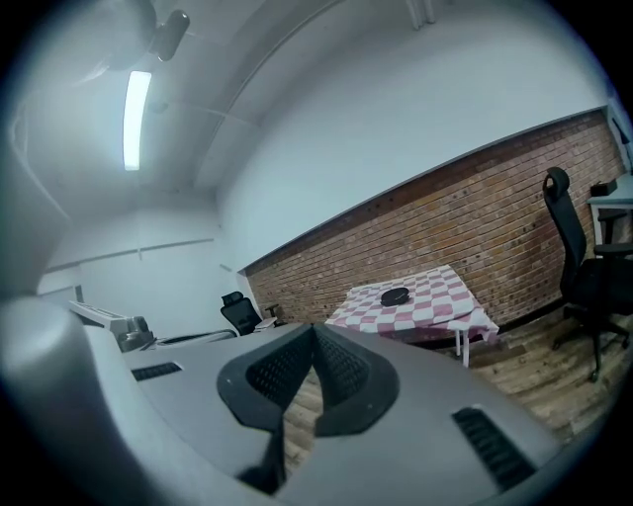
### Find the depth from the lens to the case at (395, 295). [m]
0.768

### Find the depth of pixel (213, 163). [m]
1.974

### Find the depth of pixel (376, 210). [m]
1.160

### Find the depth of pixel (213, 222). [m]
2.460

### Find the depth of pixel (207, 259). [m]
2.220

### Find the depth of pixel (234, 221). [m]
2.233

